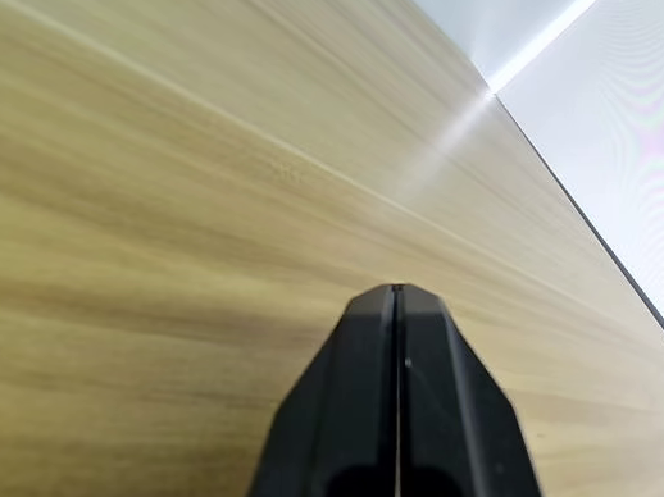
Prompt: Which of these two is further from the camera: the point at (196, 390), the point at (239, 256)?
Response: The point at (239, 256)

Prompt: Now determine: the point at (280, 204) or the point at (245, 355), which is farther from the camera?
Response: The point at (280, 204)

Prompt: At what distance from the camera does the point at (350, 325) appear?
Response: 8 centimetres

Prompt: Which has the lower depth value, the point at (472, 373) or the point at (232, 363)?
Response: The point at (472, 373)

Prompt: How far from the point at (350, 325) is the point at (245, 355)?
Response: 3 centimetres

Prompt: Please estimate how far the point at (280, 204) lies from the point at (232, 363).
Response: 6 centimetres

Prompt: Estimate the true distance between the point at (472, 373) and the point at (239, 256).
Response: 7 centimetres

